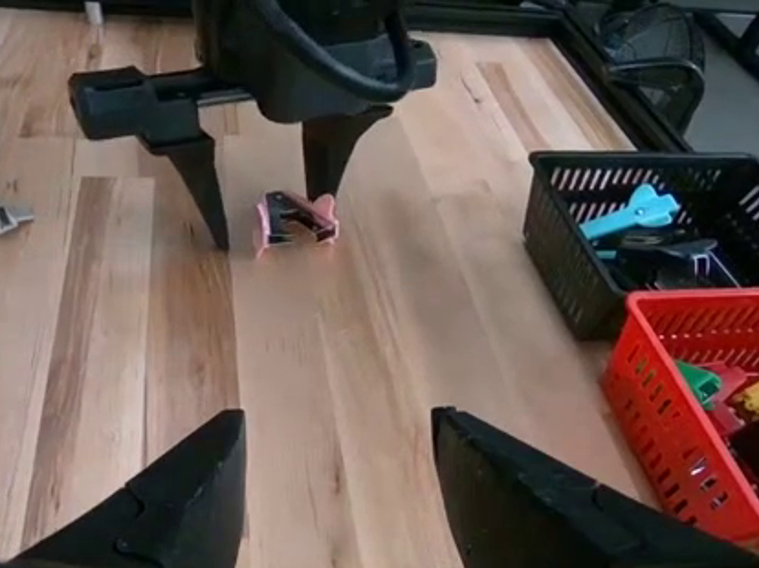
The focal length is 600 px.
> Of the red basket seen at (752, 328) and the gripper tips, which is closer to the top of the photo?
the red basket seen at (752, 328)
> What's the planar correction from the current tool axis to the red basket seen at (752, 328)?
right 21.7 cm, then down 4.6 cm
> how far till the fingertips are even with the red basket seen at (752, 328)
17.9 cm
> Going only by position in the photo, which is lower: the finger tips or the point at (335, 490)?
the point at (335, 490)
